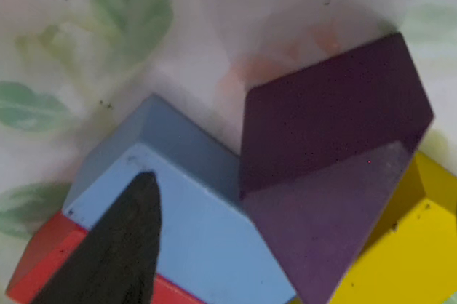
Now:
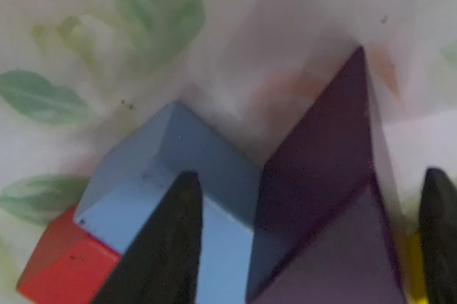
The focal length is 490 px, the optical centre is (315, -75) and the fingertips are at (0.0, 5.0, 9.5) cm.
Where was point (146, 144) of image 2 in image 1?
[125, 140]
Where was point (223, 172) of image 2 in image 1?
[199, 159]
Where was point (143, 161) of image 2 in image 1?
[125, 149]
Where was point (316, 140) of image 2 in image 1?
[277, 112]
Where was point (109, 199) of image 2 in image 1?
[90, 194]
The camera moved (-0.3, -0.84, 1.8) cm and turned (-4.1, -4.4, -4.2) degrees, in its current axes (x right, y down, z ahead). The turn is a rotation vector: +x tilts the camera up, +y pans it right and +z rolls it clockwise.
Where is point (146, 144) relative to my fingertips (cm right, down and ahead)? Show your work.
Same point in image 1: (125, 140)
Lens distortion: small
Corrected for the turn = (125, 140) rotated by (4.1, 4.4, 4.2) degrees = (158, 82)
Parallax in y = 82 - 144 = -62 px
Pixels from centre = 82 - (-75) = 157 px
Depth = (focal length * move down - pixels from centre * move ahead) / parallax = (490 * (-0.84) - 157 * 1.8) / (-62) = (-411.6 - 282.6) / (-62) = -694.2 / (-62) = 11.2 cm
Right of the camera ~ -3.8 cm
Down from the camera ~ 4.7 cm
Offset = (right, down, depth) - fingertips = (-3.8, 4.7, 11.2) - (0.0, 5.0, 9.5) = (-3.8, -0.3, 1.7) cm
Between the fingers? no
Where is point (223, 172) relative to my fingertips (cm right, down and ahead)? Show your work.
Same point in image 1: (199, 159)
Lens distortion: small
Corrected for the turn = (199, 159) rotated by (4.1, 4.4, 4.2) degrees = (226, 107)
Parallax in y = 107 - 172 = -65 px
Pixels from centre = 107 - (-75) = 182 px
Depth = (focal length * move down - pixels from centre * move ahead) / parallax = (490 * (-0.84) - 182 * 1.8) / (-65) = (-411.6 - 327.6) / (-65) = -739.2 / (-65) = 11.4 cm
Right of the camera ~ -2.1 cm
Down from the camera ~ 5.4 cm
Offset = (right, down, depth) - fingertips = (-2.1, 5.4, 11.4) - (0.0, 5.0, 9.5) = (-2.1, 0.4, 1.9) cm
Between the fingers? no
